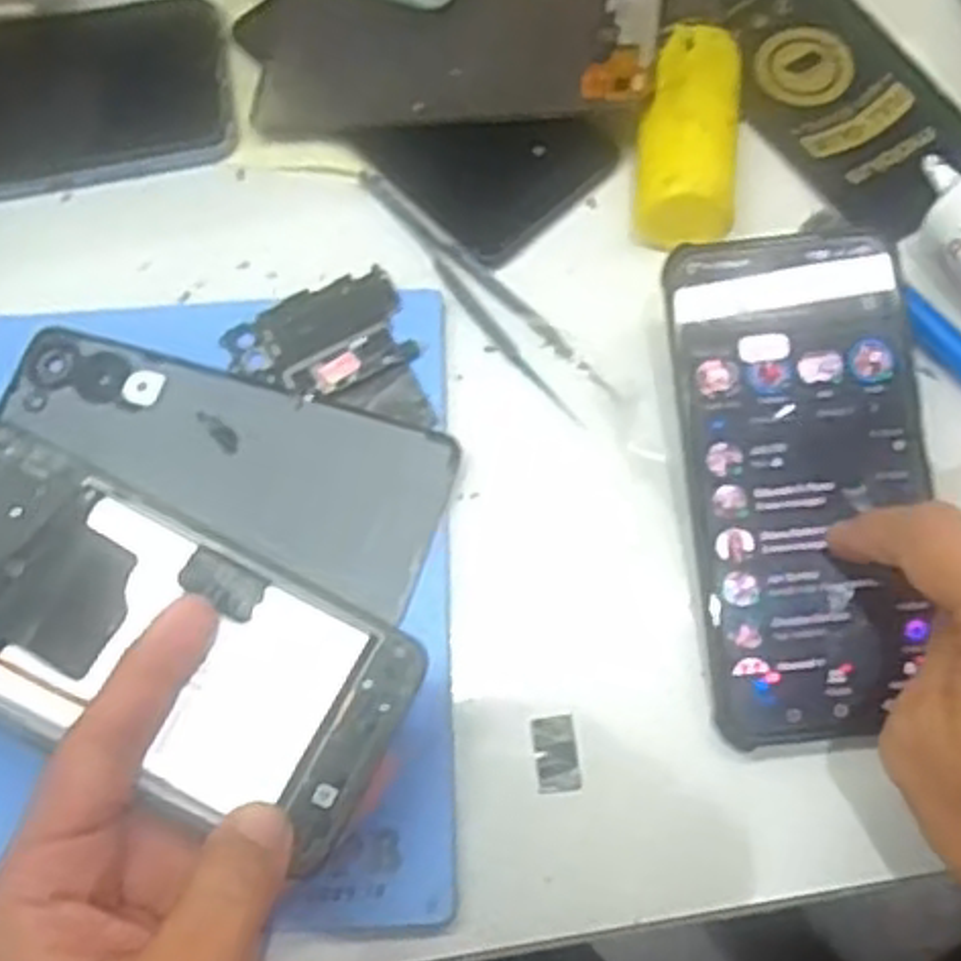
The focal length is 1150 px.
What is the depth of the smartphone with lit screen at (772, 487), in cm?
37.2
